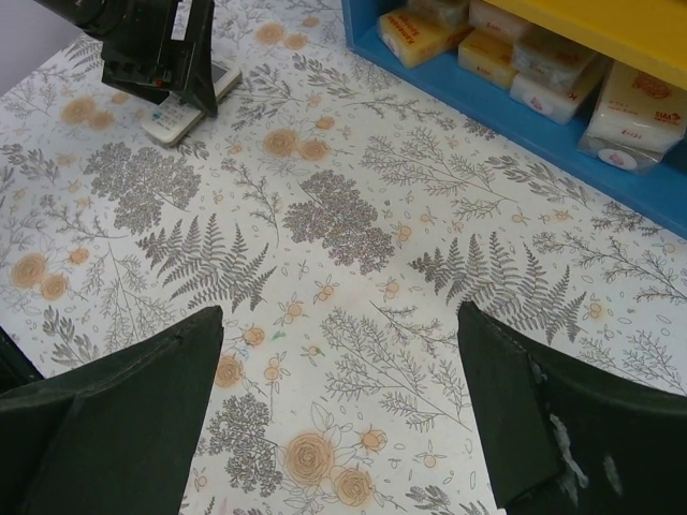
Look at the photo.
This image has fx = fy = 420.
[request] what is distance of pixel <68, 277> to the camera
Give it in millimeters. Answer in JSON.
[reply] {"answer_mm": 437}
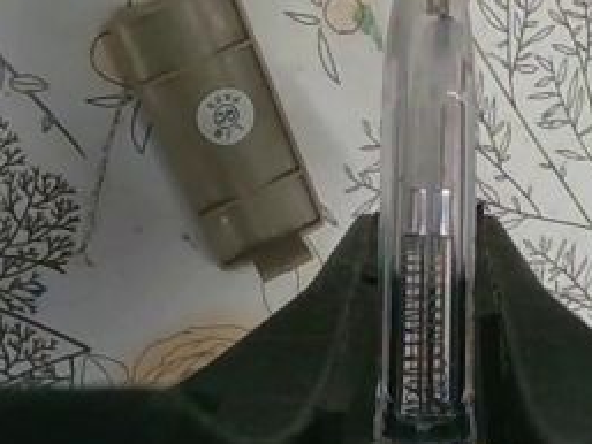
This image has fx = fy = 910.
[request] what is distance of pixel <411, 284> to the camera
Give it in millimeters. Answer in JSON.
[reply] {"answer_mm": 108}
